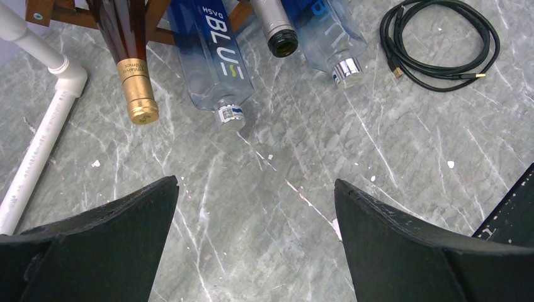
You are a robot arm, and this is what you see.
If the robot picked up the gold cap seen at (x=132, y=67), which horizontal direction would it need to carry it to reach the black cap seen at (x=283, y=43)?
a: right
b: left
a
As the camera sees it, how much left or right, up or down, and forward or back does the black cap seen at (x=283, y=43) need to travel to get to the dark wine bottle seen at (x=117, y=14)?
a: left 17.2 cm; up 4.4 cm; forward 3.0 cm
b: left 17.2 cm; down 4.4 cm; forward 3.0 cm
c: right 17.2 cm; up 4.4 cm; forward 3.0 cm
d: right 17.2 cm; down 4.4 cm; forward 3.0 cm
a
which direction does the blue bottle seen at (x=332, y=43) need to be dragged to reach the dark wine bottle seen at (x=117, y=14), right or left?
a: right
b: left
b
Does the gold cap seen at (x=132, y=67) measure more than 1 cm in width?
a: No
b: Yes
b
